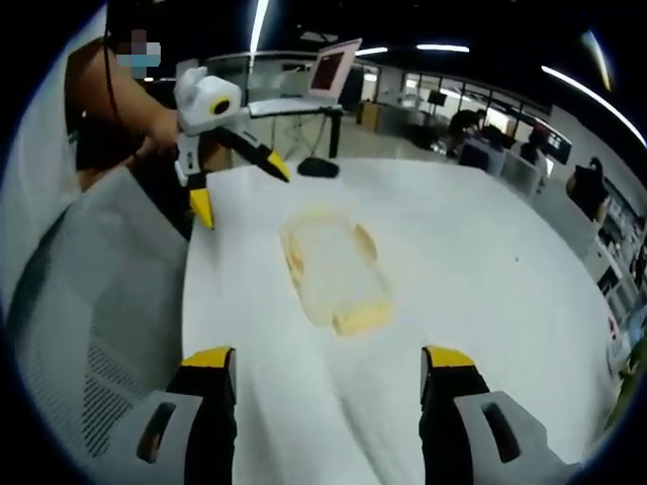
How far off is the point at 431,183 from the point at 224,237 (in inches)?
21.34

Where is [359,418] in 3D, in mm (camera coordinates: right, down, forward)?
(30, 153, 145)

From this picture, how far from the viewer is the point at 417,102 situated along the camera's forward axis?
3.923 m

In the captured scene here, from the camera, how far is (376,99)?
4.285 meters

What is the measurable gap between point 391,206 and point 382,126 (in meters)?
4.627

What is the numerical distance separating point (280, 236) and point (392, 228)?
18.7 cm

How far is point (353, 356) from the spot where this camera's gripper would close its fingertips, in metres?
0.085

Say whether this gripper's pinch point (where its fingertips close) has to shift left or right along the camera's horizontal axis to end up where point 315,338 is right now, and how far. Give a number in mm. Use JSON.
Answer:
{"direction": "left", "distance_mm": 22}

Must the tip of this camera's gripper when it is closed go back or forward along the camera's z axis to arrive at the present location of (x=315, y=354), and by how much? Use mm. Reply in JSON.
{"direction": "forward", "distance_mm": 64}

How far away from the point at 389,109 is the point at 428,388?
5051 millimetres

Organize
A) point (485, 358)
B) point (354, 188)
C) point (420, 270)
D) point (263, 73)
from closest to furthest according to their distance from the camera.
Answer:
point (485, 358) → point (420, 270) → point (354, 188) → point (263, 73)

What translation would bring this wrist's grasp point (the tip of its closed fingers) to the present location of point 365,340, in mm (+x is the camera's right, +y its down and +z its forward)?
(29, 40, 79)

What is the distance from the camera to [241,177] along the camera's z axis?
1.510 feet

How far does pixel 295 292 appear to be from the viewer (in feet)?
0.803

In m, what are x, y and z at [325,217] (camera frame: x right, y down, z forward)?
(-0.002, -0.051, 0.358)

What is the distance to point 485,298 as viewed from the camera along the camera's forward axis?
0.826 ft

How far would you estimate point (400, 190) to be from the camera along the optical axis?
1.549 feet

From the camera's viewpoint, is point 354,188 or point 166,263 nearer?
point 166,263

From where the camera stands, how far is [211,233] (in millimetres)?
306

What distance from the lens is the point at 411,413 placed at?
14.6cm

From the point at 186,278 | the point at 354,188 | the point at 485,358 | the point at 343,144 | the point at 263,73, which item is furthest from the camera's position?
the point at 263,73

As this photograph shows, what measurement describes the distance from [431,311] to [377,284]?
0.078m

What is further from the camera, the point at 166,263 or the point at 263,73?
the point at 263,73

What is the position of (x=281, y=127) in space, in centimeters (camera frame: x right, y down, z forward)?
(-21.0, -56.5, 87.6)

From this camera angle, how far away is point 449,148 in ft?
11.922

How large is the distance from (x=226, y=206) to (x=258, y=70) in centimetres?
561.1
